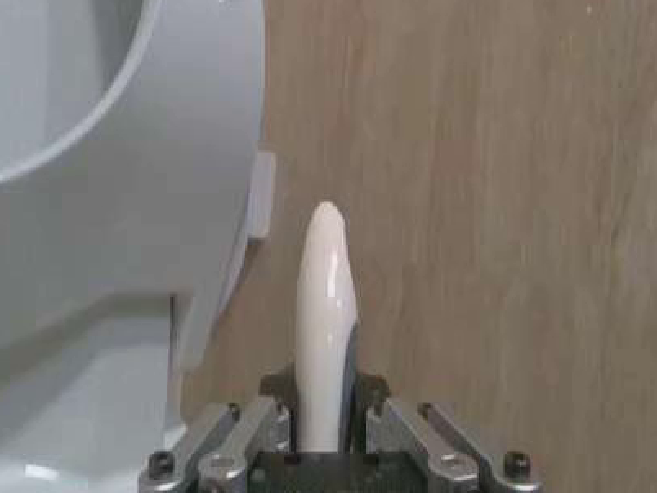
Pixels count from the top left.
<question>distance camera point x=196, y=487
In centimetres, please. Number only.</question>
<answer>13.2</answer>
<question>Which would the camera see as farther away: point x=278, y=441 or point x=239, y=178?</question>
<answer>point x=239, y=178</answer>
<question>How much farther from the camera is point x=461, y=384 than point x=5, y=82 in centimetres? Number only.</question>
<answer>28.4</answer>
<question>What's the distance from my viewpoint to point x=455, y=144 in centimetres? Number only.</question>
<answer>59.9</answer>
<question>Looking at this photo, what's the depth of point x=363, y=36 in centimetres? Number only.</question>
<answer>67.8</answer>
